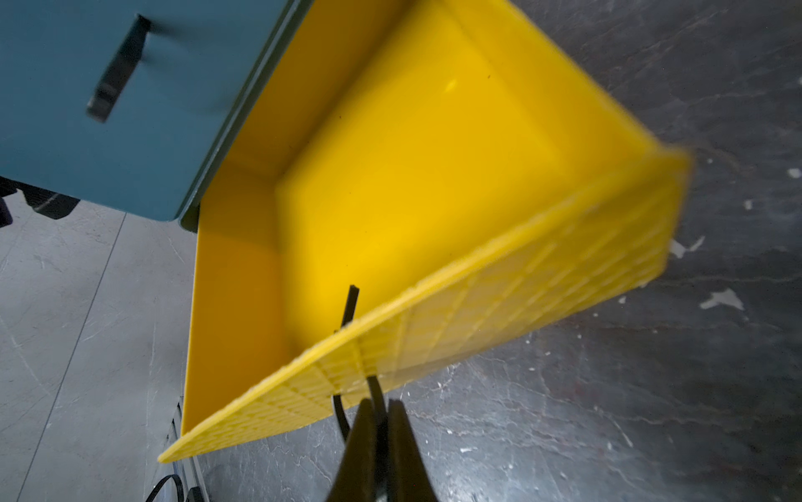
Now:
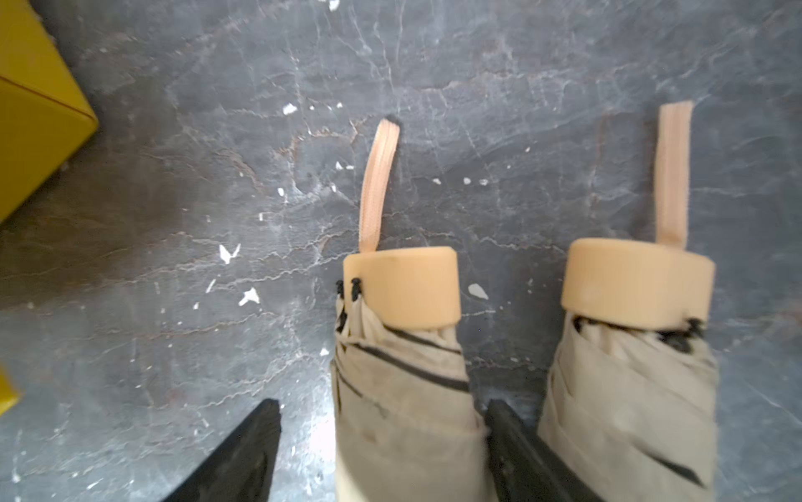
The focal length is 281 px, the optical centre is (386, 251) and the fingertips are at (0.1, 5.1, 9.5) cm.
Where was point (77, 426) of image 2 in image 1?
[459, 388]
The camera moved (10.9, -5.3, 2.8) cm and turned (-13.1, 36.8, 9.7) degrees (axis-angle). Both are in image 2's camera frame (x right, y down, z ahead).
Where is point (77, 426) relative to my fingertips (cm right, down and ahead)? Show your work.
Match in image 1: (459, 388)
Lens distortion: small
Corrected for the turn = (459, 388) rotated by (13.1, -36.8, -9.7) degrees = (289, 318)
Parallax in x = 289 - 77 = 212 px
Pixels from centre = 289 - 386 = -97 px
Depth = (focal length * move right - pixels from centre * move ahead) / parallax = (281 * 10.9 - (-97) * 2.8) / 212 = (3062.9 - (-271.6)) / 212 = 3334.5 / 212 = 15.7 cm
Right of the camera ~ -17.3 cm
Down from the camera ~ 9.2 cm
Offset = (right, down, depth) - fingertips = (-17.3, 9.2, 15.7) - (0.1, 5.1, 9.5) = (-17.4, 4.1, 6.2) cm
Would the fingertips close on that exact spot? no
